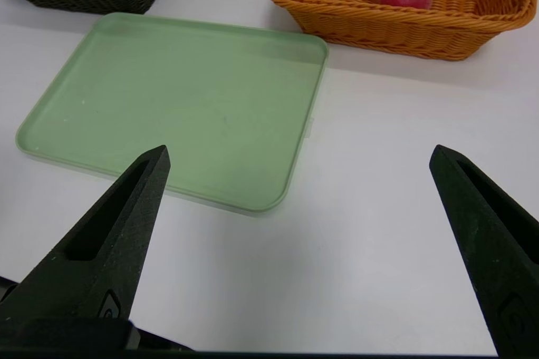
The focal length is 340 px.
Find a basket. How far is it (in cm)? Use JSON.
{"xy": [483, 7], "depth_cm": 44.8}
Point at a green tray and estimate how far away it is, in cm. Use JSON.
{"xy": [201, 88], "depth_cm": 46.7}
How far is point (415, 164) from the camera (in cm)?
38.1
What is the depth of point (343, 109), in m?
0.426
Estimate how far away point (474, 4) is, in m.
0.467
